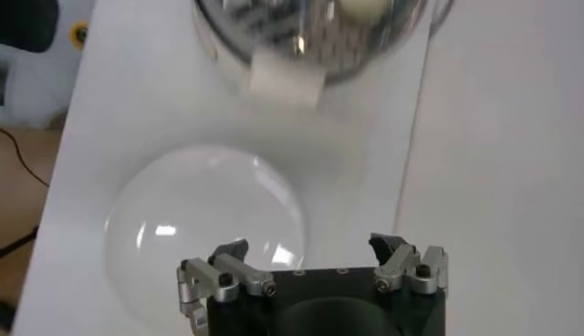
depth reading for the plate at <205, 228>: 50 centimeters.
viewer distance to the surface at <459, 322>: 67 centimeters.
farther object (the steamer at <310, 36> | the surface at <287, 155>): The surface at <287, 155>.
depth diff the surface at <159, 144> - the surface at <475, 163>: -20 centimeters.
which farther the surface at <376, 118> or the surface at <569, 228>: The surface at <569, 228>.
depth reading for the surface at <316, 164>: 56 centimeters.
